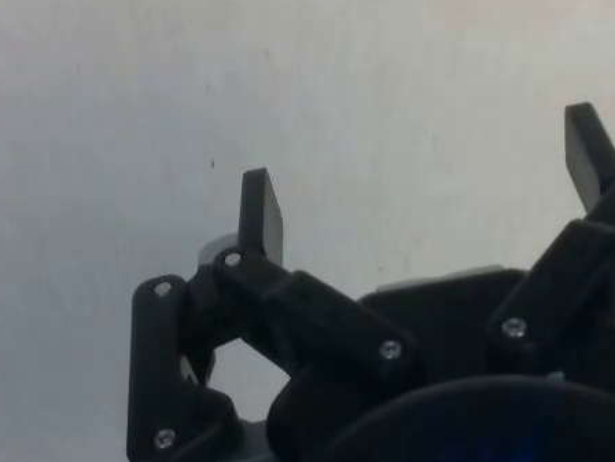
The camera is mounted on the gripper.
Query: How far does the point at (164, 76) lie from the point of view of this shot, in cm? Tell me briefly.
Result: The depth of the point at (164, 76) is 44.6 centimetres.
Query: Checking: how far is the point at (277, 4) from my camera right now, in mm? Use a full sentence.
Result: In camera coordinates, the point at (277, 4) has a depth of 432 millimetres.
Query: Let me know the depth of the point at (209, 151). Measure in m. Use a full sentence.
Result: The distance between the lens and the point at (209, 151) is 0.469 metres.
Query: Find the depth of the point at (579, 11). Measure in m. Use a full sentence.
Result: The point at (579, 11) has a depth from the camera of 0.445 metres.
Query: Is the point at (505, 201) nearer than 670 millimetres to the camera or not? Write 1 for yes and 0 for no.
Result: 1
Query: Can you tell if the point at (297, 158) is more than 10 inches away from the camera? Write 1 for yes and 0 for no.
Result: 1
